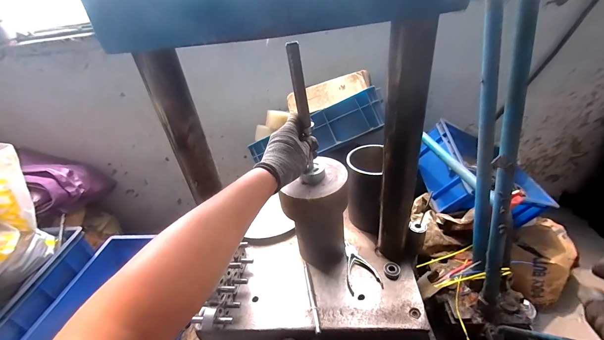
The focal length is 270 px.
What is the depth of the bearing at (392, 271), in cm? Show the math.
Opposite edges: (392, 262), (392, 280)
Real size ≈ 4.0 cm
Apparent size = 280 - 262 = 18 px
Distance = focal length * real size / apparent size = 270 * 4.0 / 18 = 60.0 cm
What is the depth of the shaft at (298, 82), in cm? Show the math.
Opposite edges: (291, 41), (306, 134)
Real size ≈ 15.9 cm
Apparent size = sqrt((306 - 291)^2 + (134 - 41)^2) = 94 px
Distance = focal length * real size / apparent size = 270 * 15.9 / 94 = 45.7 cm
